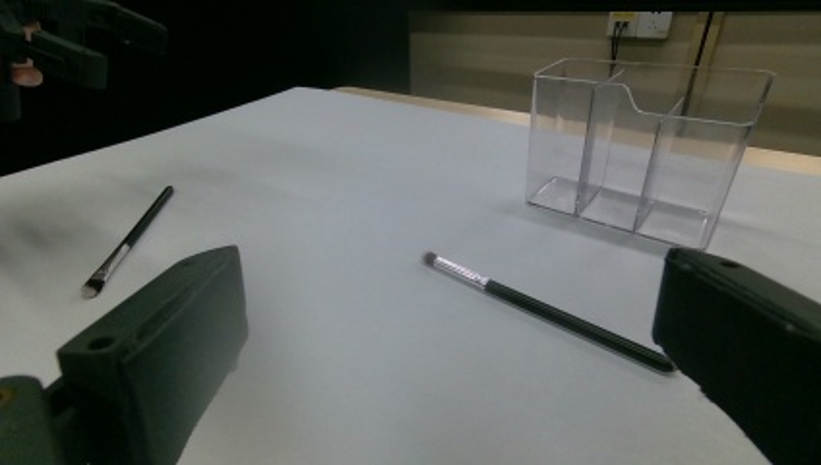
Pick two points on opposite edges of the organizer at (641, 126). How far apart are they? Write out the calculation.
Actual size ≈ 11.7 cm
Edges: (642, 234), (654, 63)
Size in the image = sqrt((654 - 642)^2 + (234 - 63)^2) = 171 px
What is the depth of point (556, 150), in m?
0.300
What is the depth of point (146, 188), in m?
0.418
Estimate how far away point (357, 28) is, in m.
1.249
